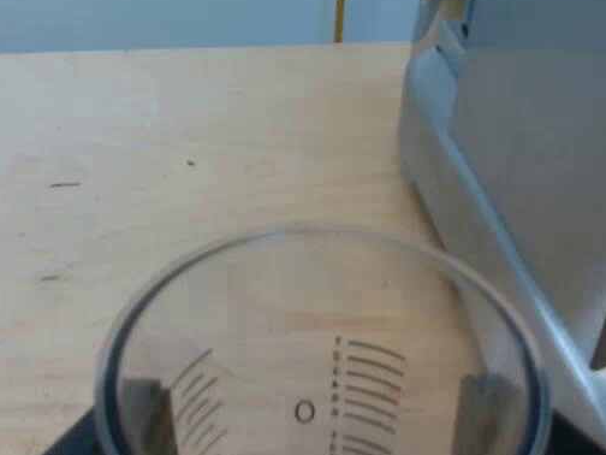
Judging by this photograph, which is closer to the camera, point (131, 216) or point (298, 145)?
point (131, 216)

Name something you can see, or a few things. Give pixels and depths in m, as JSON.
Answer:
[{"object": "espresso machine", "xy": [551, 143], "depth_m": 0.183}]

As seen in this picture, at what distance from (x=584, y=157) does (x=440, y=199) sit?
9.5cm

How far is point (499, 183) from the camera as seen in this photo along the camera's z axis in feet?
0.70

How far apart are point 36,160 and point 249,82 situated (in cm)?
12.2

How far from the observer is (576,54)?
0.17 m

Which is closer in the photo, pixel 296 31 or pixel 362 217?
pixel 362 217

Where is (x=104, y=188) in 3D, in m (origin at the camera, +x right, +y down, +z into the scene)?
(-0.085, -0.017, 0.313)

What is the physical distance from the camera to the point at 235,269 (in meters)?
0.11

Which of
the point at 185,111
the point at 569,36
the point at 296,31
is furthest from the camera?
the point at 296,31

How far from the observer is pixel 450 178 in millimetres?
250

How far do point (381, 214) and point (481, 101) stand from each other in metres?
0.08

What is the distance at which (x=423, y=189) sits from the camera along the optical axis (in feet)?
0.92

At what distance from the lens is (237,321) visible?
0.361 ft

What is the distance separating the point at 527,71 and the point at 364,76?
21.2 cm

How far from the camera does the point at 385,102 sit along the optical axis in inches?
14.92

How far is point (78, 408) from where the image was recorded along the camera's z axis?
0.22 meters

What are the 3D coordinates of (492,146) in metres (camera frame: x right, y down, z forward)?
(0.056, -0.024, 0.220)
